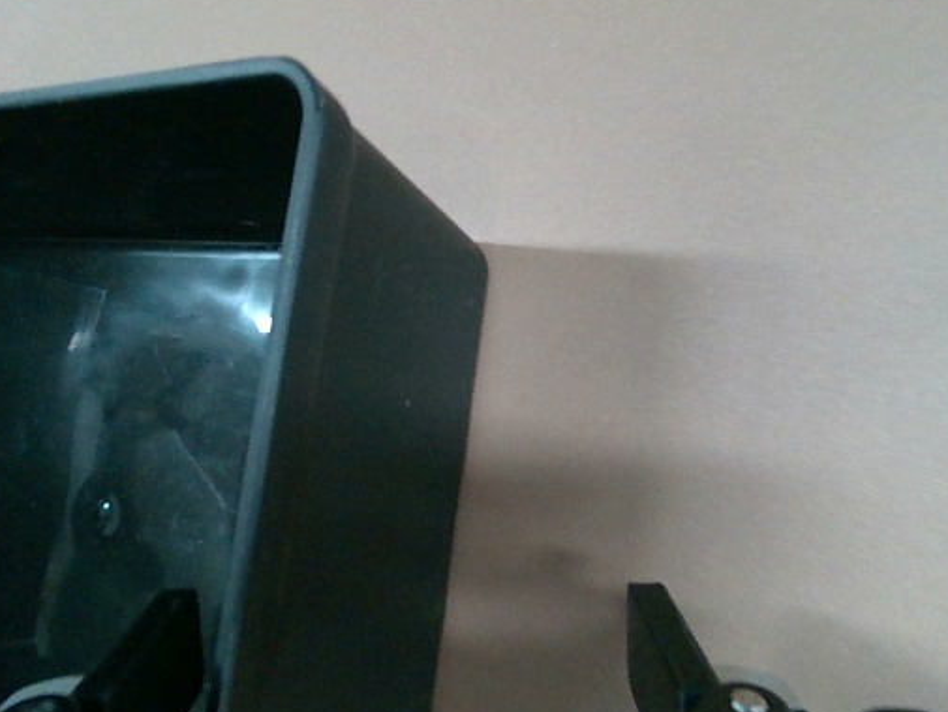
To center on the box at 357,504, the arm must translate left.
